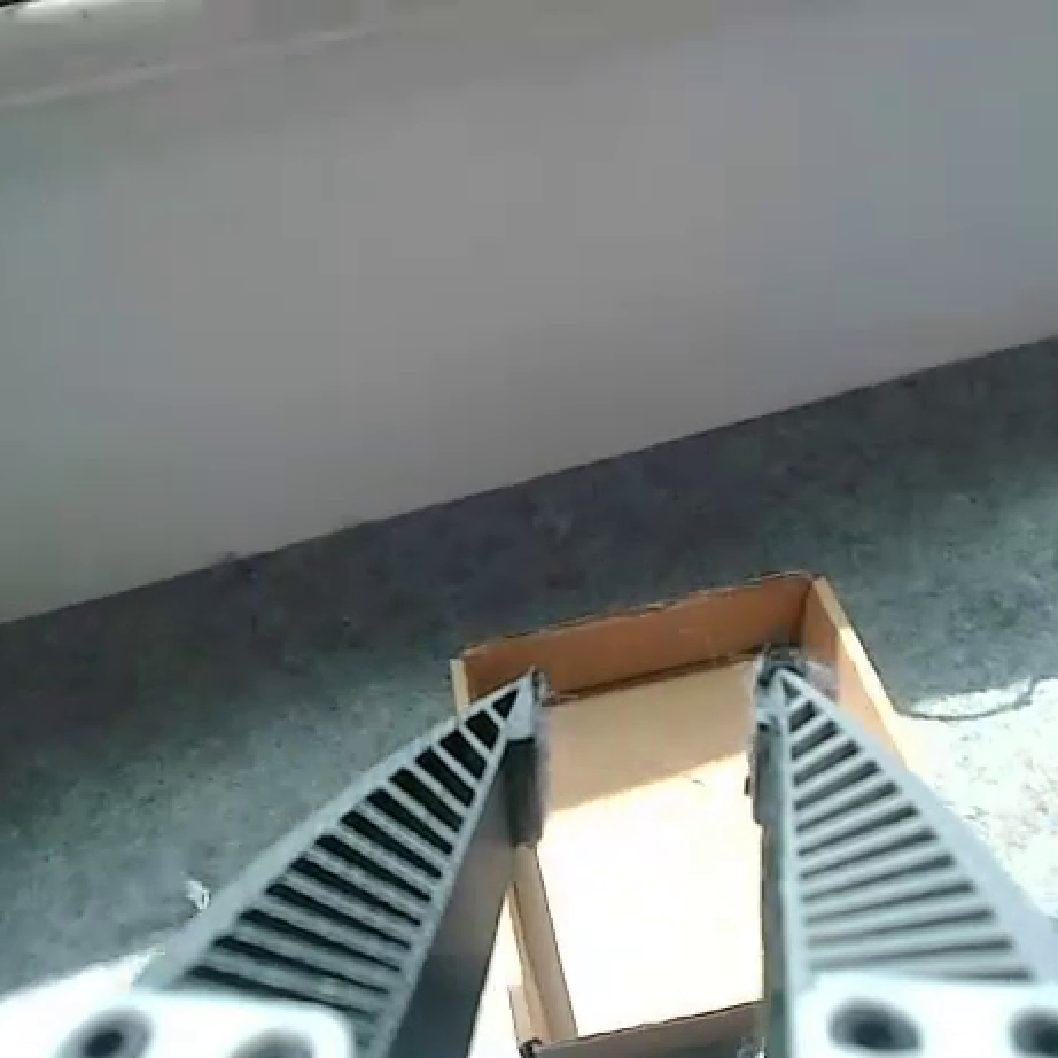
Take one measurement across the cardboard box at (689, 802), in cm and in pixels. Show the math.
True span: about 16.1 cm
Opposite edges: (644, 608), (744, 1034)
Span in the image = sqrt((744 - 644)^2 + (1034 - 608)^2) = 438 px
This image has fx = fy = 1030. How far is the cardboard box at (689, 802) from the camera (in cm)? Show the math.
Depth = focal length * true span / span in the image = 1030 * 16.1 / 438 = 37.9 cm
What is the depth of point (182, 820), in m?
0.418
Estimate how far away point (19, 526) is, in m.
0.461
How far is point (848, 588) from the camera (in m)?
0.471
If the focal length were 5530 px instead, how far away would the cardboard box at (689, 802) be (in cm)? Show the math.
Depth = focal length * true span / span in the image = 5530 * 16.1 / 438 = 203.3 cm
